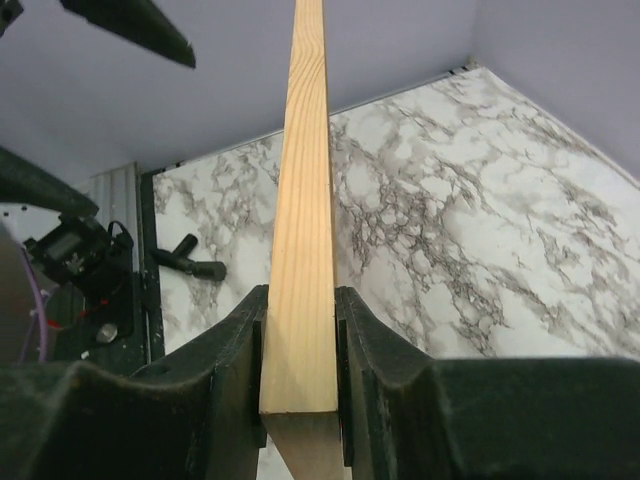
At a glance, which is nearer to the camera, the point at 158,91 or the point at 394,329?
the point at 394,329

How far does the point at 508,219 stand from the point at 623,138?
0.717ft

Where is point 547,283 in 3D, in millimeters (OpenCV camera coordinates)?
(285, 53, 495)

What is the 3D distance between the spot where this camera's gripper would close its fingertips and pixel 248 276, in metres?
0.44

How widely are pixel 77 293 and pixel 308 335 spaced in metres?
0.62

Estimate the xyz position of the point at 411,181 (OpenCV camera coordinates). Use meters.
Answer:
(0.144, -0.098, 0.636)

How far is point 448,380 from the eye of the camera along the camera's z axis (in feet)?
0.11

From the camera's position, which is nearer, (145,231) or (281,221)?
(281,221)

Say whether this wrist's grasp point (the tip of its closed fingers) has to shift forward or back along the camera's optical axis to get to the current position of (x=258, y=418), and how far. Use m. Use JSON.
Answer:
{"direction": "back", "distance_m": 0.051}

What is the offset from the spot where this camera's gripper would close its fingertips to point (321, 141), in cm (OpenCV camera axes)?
(0.6, -6.4, 2.5)

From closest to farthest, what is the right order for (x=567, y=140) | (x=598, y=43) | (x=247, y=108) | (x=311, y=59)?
(x=311, y=59), (x=598, y=43), (x=567, y=140), (x=247, y=108)

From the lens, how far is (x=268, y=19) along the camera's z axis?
668mm

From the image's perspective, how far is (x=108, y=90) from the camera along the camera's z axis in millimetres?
667

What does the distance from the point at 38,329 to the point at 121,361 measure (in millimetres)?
156

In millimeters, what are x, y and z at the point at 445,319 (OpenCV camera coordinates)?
(152, 96, 487)

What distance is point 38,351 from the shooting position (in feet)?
1.78

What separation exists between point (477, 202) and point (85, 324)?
0.60m

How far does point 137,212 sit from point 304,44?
22.14 inches

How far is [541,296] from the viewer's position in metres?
0.48

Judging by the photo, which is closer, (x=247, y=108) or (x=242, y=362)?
(x=242, y=362)

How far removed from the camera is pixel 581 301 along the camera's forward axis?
18.64 inches

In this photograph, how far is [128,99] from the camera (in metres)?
0.69

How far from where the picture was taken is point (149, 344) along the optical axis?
53.3 cm

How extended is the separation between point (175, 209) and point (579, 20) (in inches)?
27.71

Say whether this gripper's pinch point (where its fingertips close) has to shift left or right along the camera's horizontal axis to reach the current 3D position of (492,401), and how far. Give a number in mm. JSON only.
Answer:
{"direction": "right", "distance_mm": 20}

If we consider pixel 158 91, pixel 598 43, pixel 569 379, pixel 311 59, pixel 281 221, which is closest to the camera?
pixel 569 379

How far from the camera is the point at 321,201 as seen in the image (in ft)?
0.49
